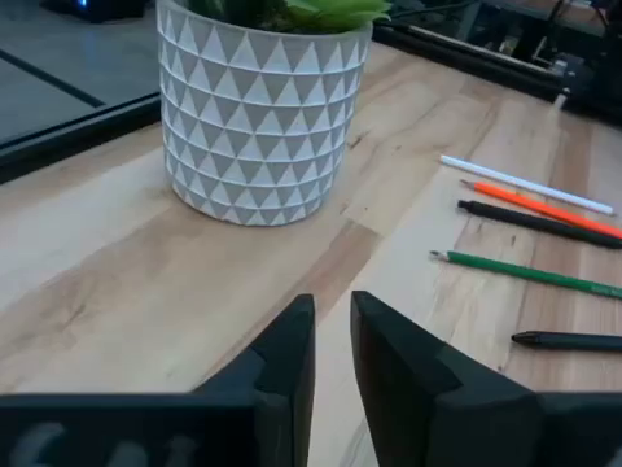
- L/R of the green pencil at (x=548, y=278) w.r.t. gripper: Right
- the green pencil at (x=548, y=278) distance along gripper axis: 172 millimetres
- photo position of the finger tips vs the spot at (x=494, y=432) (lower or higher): Higher
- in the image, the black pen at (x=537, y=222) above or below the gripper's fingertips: Above
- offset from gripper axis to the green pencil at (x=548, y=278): Right 171 millimetres, down 73 millimetres
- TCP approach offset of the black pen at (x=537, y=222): 233 millimetres
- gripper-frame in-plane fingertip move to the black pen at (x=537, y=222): Right 192 millimetres, down 51 millimetres
